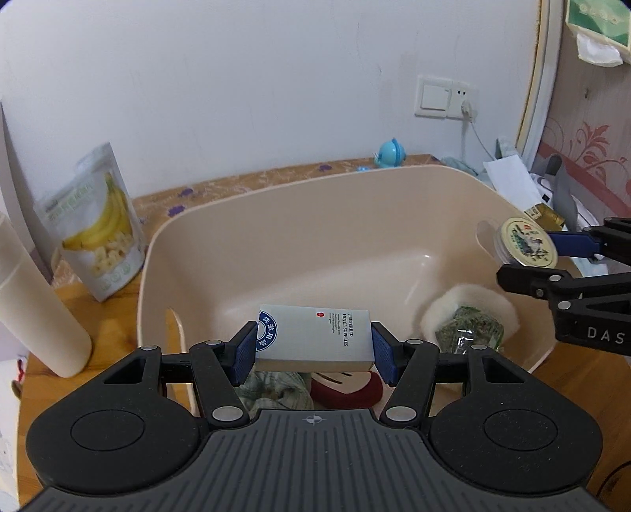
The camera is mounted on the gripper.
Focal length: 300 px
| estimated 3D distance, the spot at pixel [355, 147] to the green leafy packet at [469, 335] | 439mm. |
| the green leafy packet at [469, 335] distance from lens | 200mm. |
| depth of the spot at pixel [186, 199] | 445mm. |
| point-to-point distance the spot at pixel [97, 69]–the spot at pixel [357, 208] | 450mm. |
